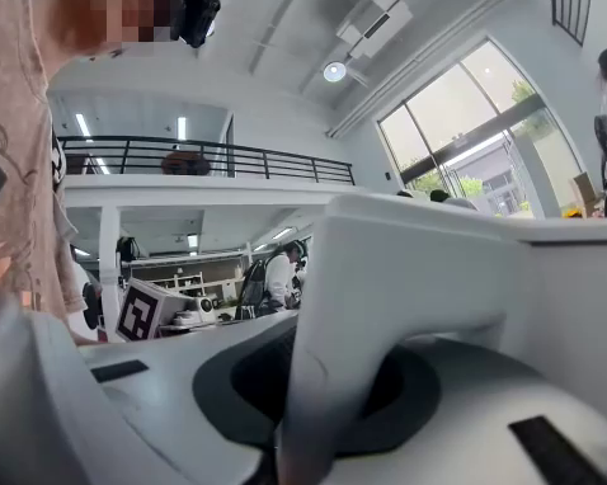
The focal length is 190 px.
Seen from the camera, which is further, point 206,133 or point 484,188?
point 206,133

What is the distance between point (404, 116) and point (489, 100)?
1865mm

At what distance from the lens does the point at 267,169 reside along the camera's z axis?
127.21 inches

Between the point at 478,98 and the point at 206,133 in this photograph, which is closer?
the point at 478,98

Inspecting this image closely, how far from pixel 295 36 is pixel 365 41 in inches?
54.94

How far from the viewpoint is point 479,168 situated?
2457 millimetres

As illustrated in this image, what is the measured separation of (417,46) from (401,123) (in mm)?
1725

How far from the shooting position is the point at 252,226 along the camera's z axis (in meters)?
4.455

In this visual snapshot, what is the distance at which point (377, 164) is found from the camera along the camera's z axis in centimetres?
380.9

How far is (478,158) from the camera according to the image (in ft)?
7.956

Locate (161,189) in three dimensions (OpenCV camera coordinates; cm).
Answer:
(-195.0, -64.3, 226.5)

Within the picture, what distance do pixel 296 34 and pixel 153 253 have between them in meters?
6.633

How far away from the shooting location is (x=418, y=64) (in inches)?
90.73

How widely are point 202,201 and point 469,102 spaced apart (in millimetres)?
4877

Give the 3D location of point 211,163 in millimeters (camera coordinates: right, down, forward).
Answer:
(-1698, -1375, 3124)

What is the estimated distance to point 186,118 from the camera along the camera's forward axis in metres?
3.616

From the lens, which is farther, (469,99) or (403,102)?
(403,102)

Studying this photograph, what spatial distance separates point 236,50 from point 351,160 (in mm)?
3615

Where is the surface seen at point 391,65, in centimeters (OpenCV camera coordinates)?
(179.9, -367.1, 268.8)

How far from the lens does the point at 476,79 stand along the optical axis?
181.6 centimetres

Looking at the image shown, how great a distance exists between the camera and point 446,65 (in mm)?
2104
